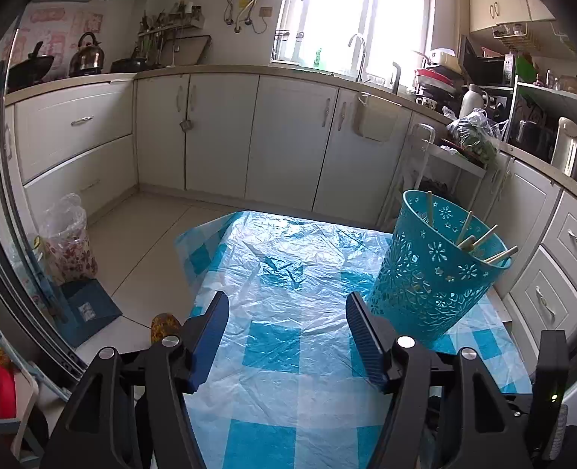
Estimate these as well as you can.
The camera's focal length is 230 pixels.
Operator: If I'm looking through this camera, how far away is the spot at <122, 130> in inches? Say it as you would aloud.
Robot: Thirty-eight inches
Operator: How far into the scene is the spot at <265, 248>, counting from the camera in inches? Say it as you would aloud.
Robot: Thirteen inches
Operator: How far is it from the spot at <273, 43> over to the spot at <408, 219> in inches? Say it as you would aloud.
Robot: Sixty-four inches
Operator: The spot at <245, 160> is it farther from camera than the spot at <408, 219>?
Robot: Yes
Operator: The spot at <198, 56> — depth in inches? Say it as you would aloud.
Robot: Forty-five inches
